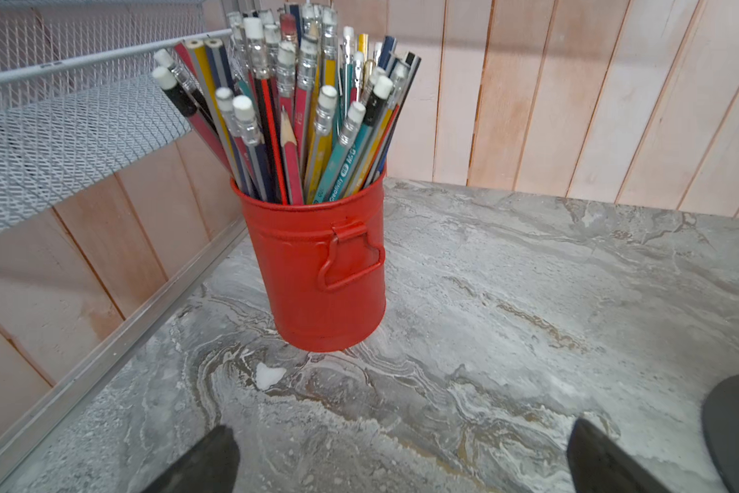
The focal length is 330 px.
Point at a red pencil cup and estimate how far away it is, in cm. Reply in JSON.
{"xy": [317, 245], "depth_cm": 18.4}
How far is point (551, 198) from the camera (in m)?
0.413
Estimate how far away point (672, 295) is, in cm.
29.2
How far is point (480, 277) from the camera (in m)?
0.303
